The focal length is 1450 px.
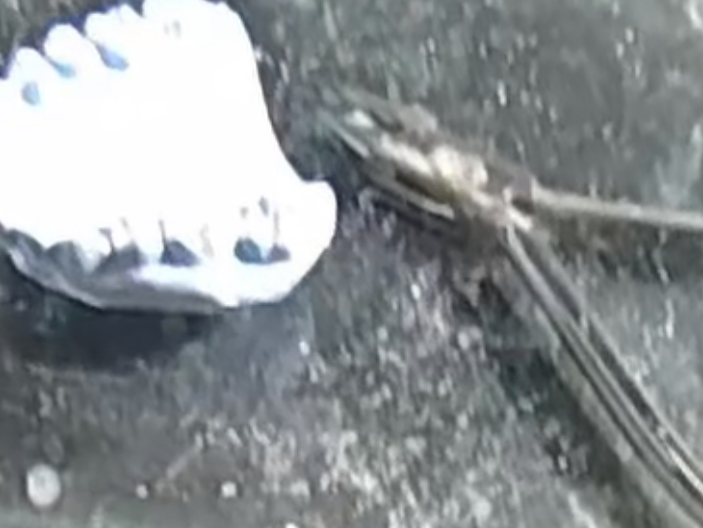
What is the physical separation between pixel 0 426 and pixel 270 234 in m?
0.05

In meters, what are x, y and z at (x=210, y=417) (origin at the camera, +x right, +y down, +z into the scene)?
(-0.023, 0.025, 0.240)

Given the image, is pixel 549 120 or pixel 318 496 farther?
pixel 549 120

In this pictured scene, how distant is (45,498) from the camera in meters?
0.23

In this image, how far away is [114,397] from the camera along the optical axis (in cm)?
23.9

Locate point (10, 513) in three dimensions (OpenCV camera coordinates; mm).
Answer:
(-54, 40, 229)

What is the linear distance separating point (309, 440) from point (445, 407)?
0.080 ft

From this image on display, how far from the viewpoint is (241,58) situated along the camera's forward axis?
0.856ft

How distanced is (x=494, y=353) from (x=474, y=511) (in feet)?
0.10

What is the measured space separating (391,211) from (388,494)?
0.177 feet

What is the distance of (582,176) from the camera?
10.85 inches

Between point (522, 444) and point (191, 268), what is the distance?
0.209 feet

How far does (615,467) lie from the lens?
0.24 metres

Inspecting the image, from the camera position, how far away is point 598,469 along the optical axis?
0.24 m

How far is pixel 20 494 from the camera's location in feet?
0.76

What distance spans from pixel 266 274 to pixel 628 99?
9.4cm

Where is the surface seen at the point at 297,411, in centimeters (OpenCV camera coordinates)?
(-0.9, 2.5, 24.4)

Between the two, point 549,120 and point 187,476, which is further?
point 549,120

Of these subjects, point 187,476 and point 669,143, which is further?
point 669,143

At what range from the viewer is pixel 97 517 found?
230 millimetres

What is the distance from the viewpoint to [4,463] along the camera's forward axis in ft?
0.76
